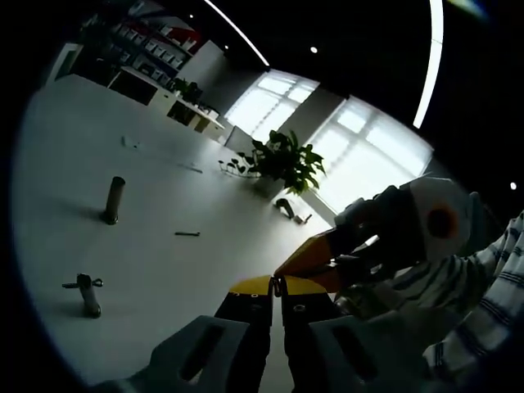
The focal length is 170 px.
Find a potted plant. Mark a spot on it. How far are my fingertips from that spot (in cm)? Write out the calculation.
Where the fingertips would meet: pixel (279, 281), depth ≈ 11.6 cm
Potted plant: pixel (286, 163), depth ≈ 85.2 cm
Forward = object depth − fingertip depth = 85.2 − 11.6 = 73.6 cm
Right of the fingertips ≈ 5.9 cm
Down from the fingertips ≈ -24.3 cm
Distance = √(forward² + right² + down²) = √(73.6² + 5.9² + (-24.3)²) = 77.7 cm
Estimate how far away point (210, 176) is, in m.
0.581
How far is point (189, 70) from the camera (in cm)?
344.2
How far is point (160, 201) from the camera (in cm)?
28.3
